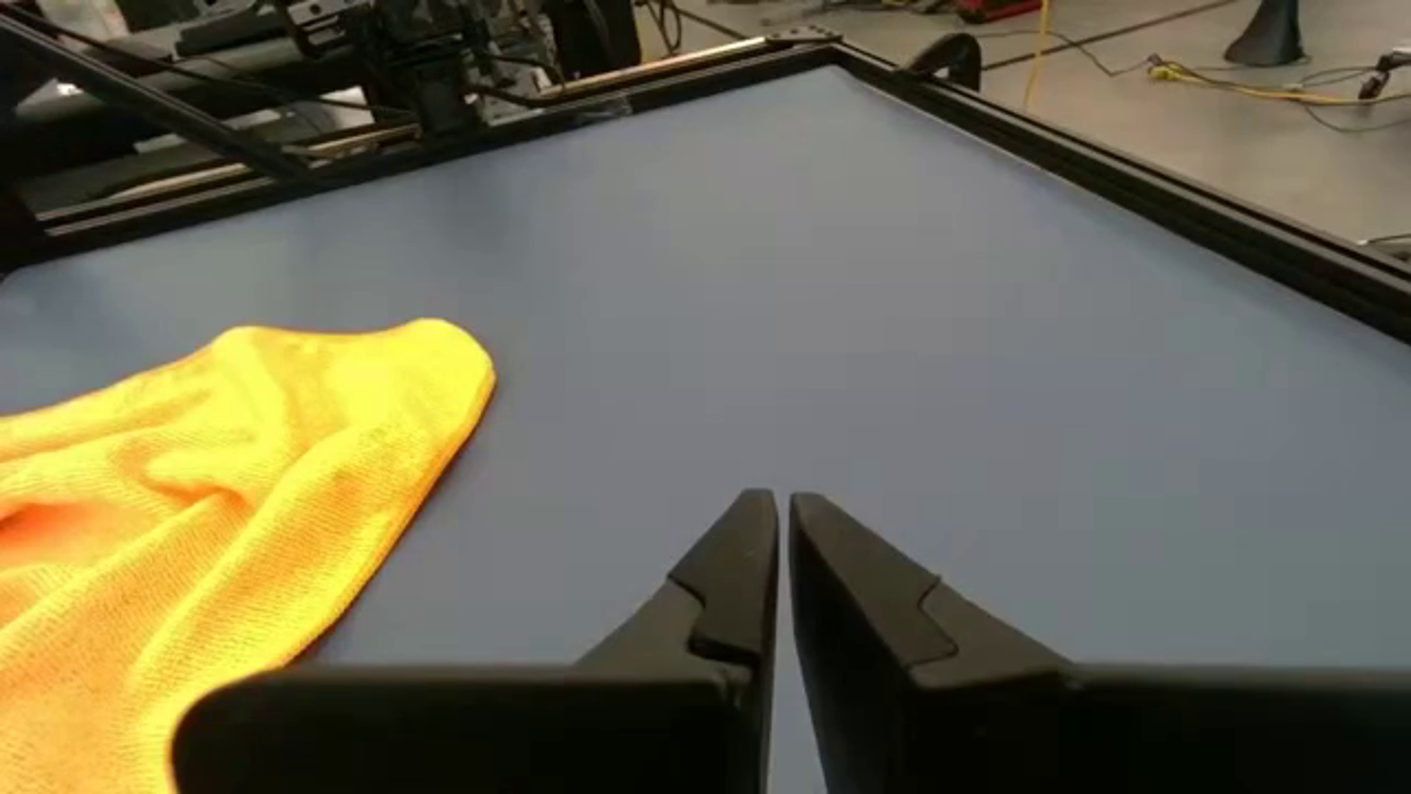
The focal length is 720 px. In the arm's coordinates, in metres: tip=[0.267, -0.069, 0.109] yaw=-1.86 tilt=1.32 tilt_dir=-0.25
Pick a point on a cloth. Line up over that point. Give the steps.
Cloth: pixel (212, 486)
Spot straight below the gripper: below the image
Gap right in the image ≈ -0.248 m
Gap up in the image ≈ 0.158 m
Image right, in the arm's axes = (cos(yaw), sin(yaw)) = (cos(-1.86), sin(-1.86)) = (-0.285, -0.958)
Image up, in the arm's axes = (-sin(yaw), cos(yaw)) = (0.958, -0.285)
Move = gap right × image right + gap up × image up = -0.248 × (-0.285, -0.958) + 0.158 × (0.958, -0.285) = (0.222, 0.193) m
New position = tip + move = (0.267, -0.069) + (0.222, 0.193) = (0.489, 0.124) m
Length of the move = √(0.222² + 0.193²) = 0.294 m
Lined up to begin with (within 0.02 m)? 0.294 ≥ 0.02, so no
